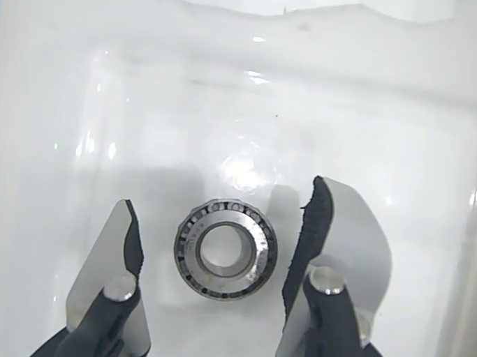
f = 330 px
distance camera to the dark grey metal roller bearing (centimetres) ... 13.3
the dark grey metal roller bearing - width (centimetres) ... 3.9
